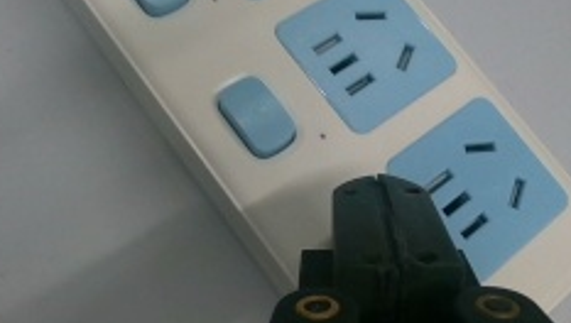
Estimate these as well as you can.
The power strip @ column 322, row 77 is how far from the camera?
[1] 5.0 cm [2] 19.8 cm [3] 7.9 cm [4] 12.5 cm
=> [4]
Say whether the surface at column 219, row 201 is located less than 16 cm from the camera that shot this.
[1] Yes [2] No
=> [1]
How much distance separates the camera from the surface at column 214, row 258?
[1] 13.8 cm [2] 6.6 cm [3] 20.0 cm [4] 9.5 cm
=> [1]
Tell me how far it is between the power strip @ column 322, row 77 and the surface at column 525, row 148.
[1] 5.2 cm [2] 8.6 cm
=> [1]
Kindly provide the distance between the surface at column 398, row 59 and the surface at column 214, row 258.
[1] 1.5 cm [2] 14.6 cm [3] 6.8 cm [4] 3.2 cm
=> [3]
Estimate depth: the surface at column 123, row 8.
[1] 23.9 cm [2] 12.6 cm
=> [2]
